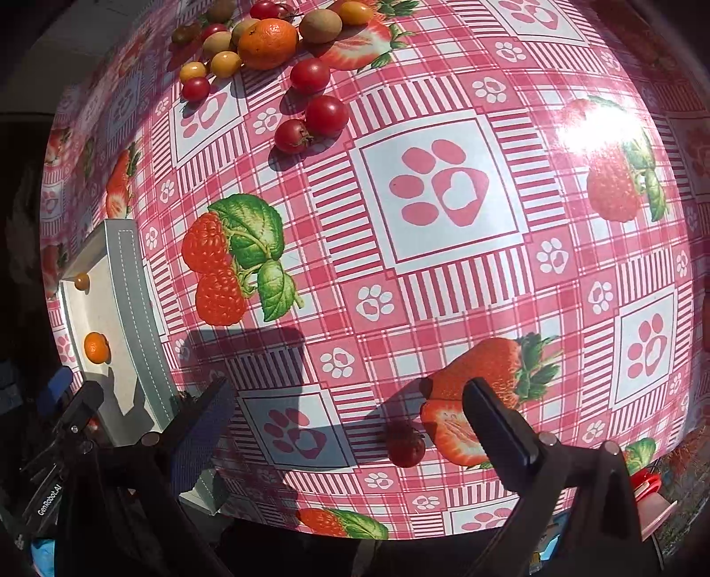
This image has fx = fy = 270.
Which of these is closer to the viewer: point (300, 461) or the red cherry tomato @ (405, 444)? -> The red cherry tomato @ (405, 444)
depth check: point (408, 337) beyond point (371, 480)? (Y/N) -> N
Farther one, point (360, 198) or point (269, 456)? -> Point (269, 456)
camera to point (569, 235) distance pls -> ~0.103 meters
